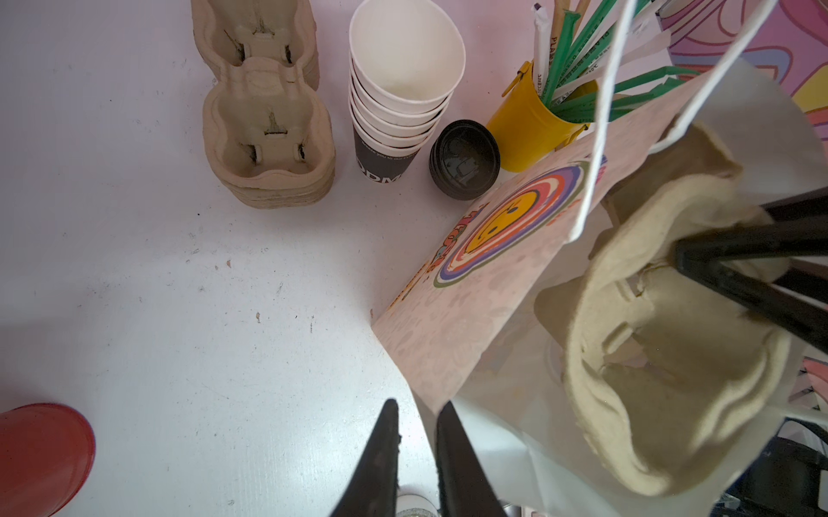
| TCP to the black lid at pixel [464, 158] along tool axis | 0.34 m |
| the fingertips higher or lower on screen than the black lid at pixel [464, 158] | lower |
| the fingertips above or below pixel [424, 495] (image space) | above |
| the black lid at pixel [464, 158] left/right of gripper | right |
